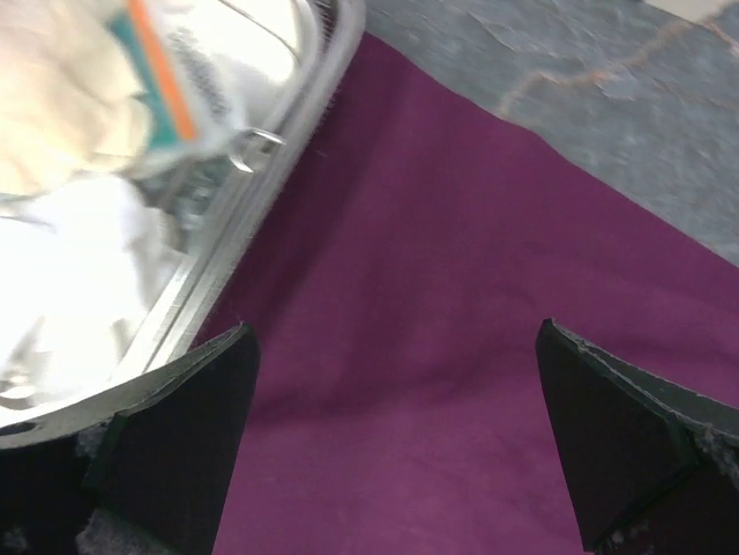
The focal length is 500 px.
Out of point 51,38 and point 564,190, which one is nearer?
point 51,38

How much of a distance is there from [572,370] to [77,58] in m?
0.222

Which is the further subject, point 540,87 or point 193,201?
point 540,87

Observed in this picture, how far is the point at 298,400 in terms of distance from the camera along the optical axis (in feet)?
0.788

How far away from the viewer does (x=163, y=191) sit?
0.223 meters

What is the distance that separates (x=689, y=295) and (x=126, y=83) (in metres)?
0.307

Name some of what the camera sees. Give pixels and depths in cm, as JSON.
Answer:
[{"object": "packet", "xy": [19, 104], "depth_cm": 20.5}, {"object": "cloth", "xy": [457, 266], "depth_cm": 25.3}]

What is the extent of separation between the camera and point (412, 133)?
0.250 metres

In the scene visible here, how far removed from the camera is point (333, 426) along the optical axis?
0.243 meters

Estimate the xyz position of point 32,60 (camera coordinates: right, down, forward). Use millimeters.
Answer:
(-133, -86, 206)

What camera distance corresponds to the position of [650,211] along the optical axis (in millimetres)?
273

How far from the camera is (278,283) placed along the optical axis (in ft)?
0.787

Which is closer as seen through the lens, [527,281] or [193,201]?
[193,201]

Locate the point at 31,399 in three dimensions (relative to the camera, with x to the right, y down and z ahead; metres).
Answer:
(-0.133, 0.048, 0.205)

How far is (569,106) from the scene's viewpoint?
266mm

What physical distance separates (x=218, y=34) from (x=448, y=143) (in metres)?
0.117

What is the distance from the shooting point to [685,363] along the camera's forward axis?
0.274 m

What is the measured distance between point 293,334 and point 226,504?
8.4cm
